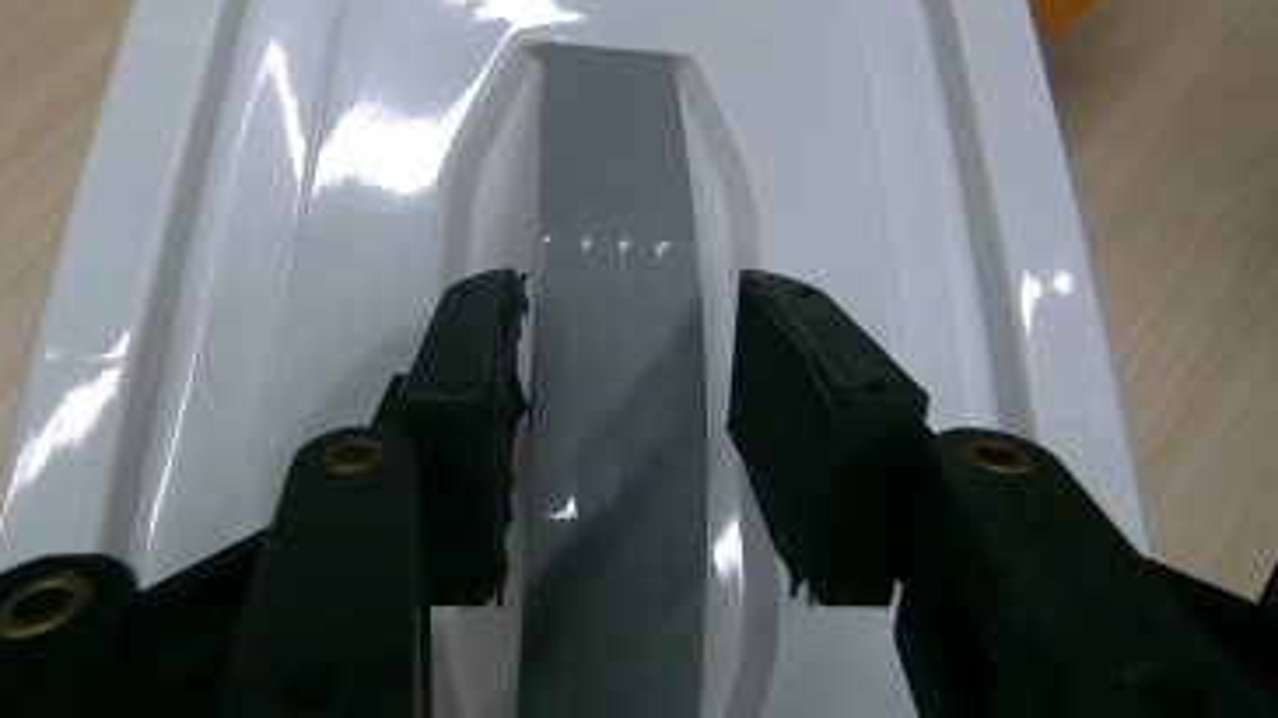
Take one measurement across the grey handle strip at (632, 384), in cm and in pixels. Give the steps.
Actual size ≈ 2.2 cm
Edges: (535, 381), (703, 387)
Apparent size = √((703 - 535)² + (387 - 381)²) = 168 px
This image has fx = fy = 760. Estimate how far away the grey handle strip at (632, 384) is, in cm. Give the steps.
Depth = focal length · actual size / apparent size = 760 · 2.2 / 168 = 10.0 cm
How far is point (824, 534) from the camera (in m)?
0.077
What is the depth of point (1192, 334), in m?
0.282
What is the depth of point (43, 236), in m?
0.256
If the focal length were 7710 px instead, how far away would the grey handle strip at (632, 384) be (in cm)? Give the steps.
Depth = focal length · actual size / apparent size = 7710 · 2.2 / 168 = 101.0 cm
